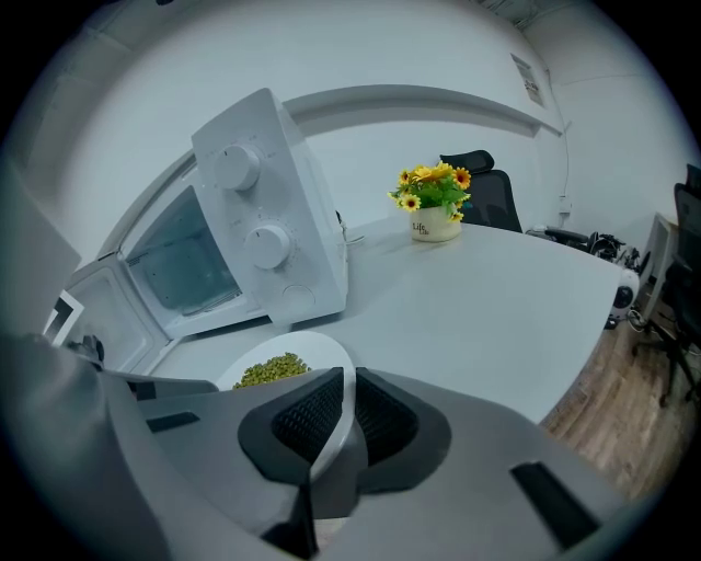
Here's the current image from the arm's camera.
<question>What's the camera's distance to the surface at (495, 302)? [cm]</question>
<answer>roughly 14.2 cm</answer>
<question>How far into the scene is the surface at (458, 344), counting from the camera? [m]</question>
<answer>roughly 0.121 m</answer>
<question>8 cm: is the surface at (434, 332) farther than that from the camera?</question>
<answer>yes</answer>
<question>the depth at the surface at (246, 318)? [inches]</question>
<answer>roughly 8.9 in</answer>
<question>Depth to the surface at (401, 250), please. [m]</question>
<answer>roughly 0.356 m</answer>
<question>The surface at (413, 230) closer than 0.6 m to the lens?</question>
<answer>yes</answer>
